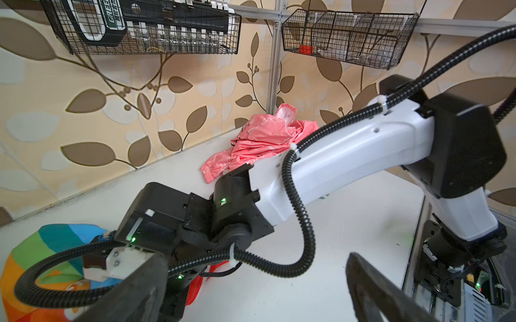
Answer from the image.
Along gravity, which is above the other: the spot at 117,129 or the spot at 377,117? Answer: The spot at 377,117
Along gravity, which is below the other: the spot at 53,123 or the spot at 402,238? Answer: The spot at 402,238
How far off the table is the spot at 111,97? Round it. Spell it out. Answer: Eight inches
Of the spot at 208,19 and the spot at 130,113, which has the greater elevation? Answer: The spot at 208,19
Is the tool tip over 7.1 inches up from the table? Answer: Yes
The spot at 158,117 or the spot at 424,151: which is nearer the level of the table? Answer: The spot at 158,117
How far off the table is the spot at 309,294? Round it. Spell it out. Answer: Zero inches
